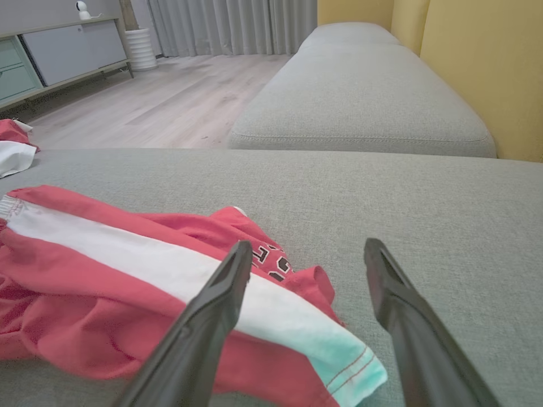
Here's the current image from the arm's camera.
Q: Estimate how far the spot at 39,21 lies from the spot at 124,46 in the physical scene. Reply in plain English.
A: Close to 0.61 m.
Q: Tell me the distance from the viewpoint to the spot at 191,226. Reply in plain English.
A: Its depth is about 0.21 m.
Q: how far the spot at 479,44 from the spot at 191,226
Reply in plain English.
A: Roughly 0.84 m in a straight line.
